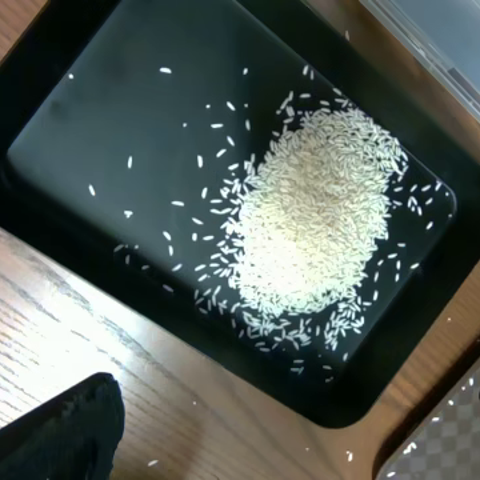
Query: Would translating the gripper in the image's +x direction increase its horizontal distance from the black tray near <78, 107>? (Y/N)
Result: Y
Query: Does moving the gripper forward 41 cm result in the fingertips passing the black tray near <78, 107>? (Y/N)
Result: Y
